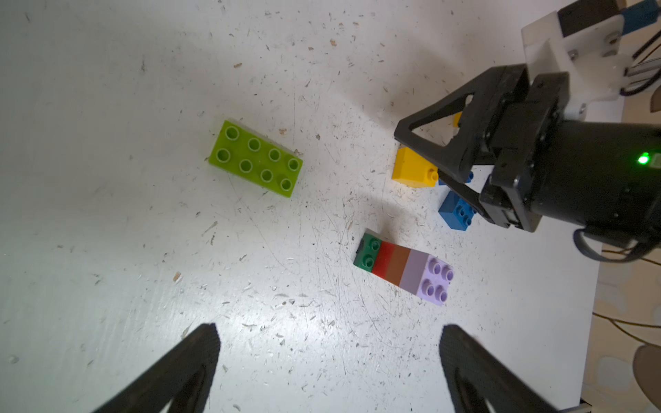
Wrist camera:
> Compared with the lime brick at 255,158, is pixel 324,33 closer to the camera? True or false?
false
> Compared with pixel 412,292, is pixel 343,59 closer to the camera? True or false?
false
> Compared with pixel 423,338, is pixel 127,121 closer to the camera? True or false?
true
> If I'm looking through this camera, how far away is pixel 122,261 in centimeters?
approximately 14.9cm
